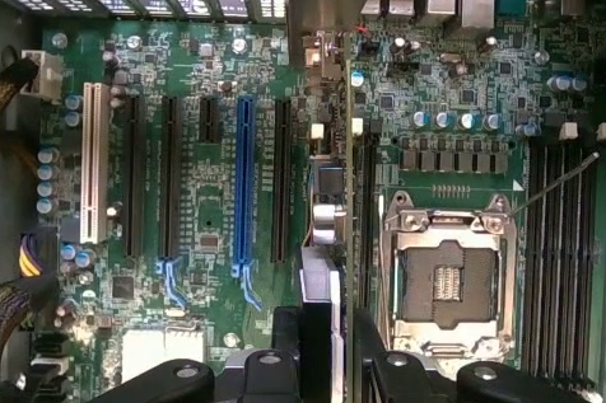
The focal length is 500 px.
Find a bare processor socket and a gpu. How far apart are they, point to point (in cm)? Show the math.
Bare processor socket: pixel (446, 284), depth ≈ 28.1 cm
Gpu: pixel (317, 284), depth ≈ 14.8 cm
Gap in the image plane ≈ 8.6 cm
Depth gap = 28.1 − 14.8 = 13.3 cm
Total distance = √(gap in the image plane² + depth gap²) = √(8.6² + 13.3²) = 15.8 cm
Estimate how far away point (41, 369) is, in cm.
27.3
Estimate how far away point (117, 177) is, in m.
0.277
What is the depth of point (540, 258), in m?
0.282
